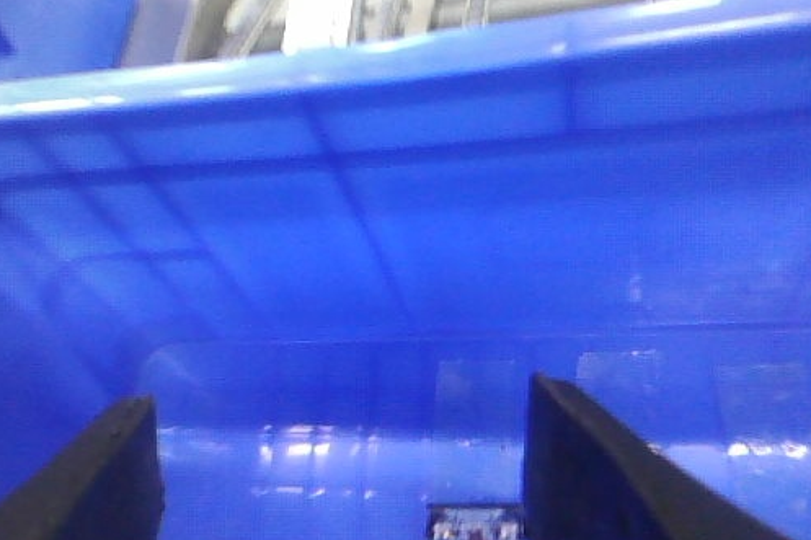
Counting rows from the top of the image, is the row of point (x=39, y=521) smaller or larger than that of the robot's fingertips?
larger
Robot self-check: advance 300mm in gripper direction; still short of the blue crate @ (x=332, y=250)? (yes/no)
no
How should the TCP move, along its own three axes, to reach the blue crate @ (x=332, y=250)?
2mm to the left, then 38mm down, then 169mm forward
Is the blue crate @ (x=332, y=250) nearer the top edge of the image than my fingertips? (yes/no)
yes
